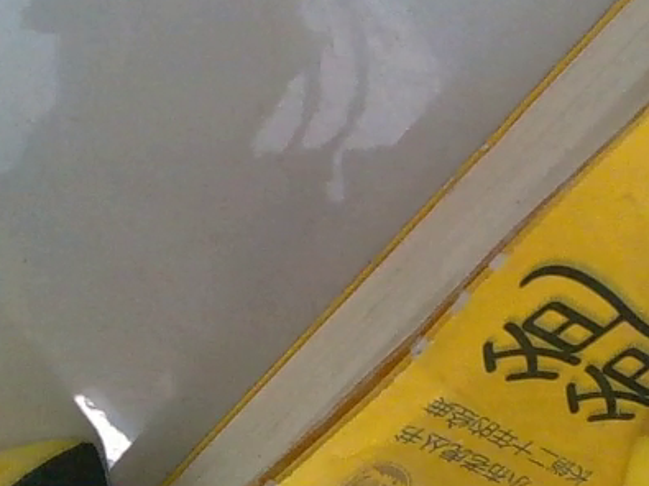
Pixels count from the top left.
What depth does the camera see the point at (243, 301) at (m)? 0.083 m
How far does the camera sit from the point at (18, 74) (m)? 0.068 m
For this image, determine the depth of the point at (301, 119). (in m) 0.075 m
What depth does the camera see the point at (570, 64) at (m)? 0.078 m
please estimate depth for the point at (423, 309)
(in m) 0.076 m
